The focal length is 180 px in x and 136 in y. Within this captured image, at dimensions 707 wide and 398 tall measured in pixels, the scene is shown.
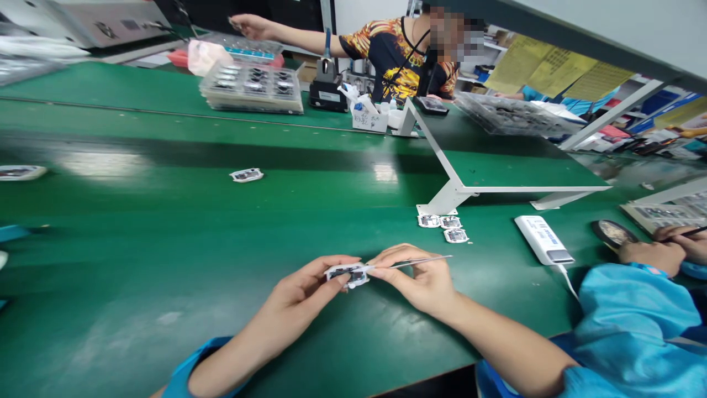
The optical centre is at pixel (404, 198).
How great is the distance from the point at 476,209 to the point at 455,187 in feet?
0.614

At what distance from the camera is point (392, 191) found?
1.390 feet

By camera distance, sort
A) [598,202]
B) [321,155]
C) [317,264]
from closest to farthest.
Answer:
[317,264], [321,155], [598,202]

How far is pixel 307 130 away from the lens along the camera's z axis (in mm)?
530

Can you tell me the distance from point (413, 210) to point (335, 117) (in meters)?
0.529

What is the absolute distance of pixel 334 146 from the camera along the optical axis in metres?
0.510

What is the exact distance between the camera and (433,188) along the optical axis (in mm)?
443

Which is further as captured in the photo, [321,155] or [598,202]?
[598,202]

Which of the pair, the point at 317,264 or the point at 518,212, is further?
the point at 518,212

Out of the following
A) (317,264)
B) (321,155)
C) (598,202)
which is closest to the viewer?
(317,264)

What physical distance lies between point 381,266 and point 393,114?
25.32 inches

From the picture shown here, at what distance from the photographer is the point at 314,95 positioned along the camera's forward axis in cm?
59.1

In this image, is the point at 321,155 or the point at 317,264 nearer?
the point at 317,264

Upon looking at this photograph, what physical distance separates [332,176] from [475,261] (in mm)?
403

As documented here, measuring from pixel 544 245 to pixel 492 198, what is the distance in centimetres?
19.4

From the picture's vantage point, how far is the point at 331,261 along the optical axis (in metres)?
0.211

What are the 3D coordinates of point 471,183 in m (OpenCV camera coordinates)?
(0.112, -0.034, 0.294)

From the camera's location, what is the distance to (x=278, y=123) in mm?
520

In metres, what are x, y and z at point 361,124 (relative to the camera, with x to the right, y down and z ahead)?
(-0.141, -0.323, 0.574)

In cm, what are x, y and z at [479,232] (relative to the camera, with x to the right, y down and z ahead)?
(17.1, 10.0, 39.8)

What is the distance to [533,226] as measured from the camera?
16.46 inches

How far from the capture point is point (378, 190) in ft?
1.364

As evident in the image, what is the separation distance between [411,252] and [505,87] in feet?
2.170
